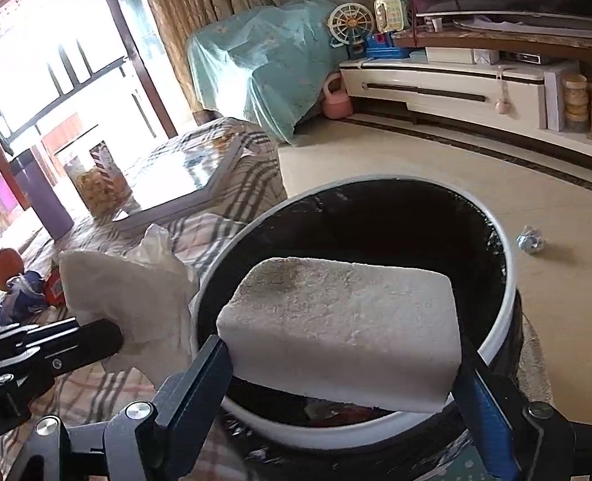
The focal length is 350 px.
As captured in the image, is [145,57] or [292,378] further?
[145,57]

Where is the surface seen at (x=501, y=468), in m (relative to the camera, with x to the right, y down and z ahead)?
(0.046, 0.054, 0.058)

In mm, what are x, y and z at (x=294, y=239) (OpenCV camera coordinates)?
(-2, -1, 285)

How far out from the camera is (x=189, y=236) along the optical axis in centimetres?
34.3

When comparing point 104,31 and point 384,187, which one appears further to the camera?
point 104,31

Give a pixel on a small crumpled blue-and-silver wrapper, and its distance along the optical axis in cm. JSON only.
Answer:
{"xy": [531, 239], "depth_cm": 72.6}

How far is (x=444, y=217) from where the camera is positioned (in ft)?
0.751

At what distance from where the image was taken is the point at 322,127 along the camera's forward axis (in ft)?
6.204

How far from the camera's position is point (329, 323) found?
4.19 inches

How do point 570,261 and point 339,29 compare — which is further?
point 339,29

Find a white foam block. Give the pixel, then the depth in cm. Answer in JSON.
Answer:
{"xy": [343, 321], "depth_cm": 10.6}

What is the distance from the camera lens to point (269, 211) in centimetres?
27.9

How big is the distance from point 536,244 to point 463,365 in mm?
835

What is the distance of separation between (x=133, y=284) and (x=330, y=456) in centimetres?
12.2

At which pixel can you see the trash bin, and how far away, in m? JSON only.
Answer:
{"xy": [496, 330], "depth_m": 0.131}

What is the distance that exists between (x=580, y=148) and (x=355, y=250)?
1.069 m

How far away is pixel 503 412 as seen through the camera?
0.065 m

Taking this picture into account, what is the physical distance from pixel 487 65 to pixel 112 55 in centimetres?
379.3

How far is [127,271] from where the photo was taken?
6.09 inches

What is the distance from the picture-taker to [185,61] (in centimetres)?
224.2
